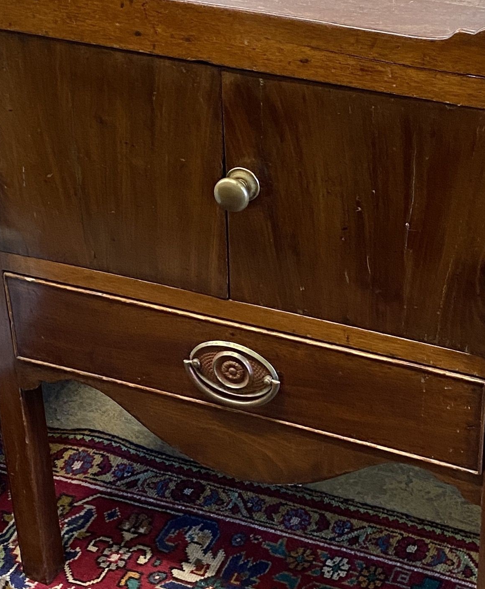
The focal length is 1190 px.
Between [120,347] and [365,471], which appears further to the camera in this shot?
[365,471]

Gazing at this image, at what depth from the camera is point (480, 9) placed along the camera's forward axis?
0.98m

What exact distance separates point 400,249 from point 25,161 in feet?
1.18

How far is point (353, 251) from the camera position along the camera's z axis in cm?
100

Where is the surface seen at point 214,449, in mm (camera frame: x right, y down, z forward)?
(-28, 156, 1207)

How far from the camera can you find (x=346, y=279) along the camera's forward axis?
3.33ft

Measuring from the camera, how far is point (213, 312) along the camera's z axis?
1097 millimetres

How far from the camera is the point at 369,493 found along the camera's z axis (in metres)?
1.51

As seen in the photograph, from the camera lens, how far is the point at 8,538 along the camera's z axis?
4.86 feet

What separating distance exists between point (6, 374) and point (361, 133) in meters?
0.52

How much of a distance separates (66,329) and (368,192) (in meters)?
0.38

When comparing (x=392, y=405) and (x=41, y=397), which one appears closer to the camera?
(x=392, y=405)

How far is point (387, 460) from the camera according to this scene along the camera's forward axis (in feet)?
3.60

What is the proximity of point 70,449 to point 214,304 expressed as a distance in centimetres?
60

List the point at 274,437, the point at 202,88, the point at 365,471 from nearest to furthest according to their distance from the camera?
the point at 202,88, the point at 274,437, the point at 365,471

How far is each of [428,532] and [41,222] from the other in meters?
0.64

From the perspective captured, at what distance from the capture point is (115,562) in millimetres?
1438

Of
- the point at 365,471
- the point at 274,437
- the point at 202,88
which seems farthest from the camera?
the point at 365,471

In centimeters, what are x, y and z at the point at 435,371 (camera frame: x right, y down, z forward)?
(17, 7, 102)

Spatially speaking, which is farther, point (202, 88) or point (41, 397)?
point (41, 397)

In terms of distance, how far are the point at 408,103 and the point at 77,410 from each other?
0.91m

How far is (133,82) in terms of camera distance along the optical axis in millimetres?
1006

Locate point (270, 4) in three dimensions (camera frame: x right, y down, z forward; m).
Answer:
(0.02, -0.24, 0.99)
